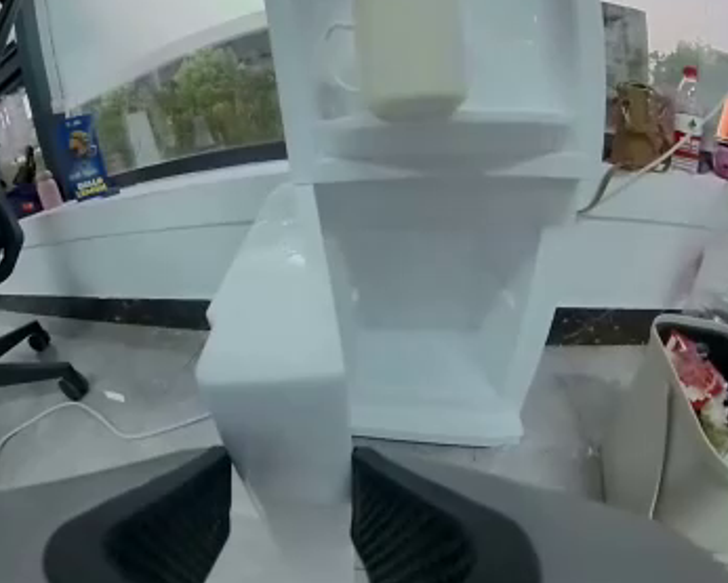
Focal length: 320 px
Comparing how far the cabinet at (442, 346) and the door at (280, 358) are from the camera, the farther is the cabinet.
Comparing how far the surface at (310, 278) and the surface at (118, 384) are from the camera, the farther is the surface at (118, 384).
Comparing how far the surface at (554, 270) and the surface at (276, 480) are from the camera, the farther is the surface at (554, 270).
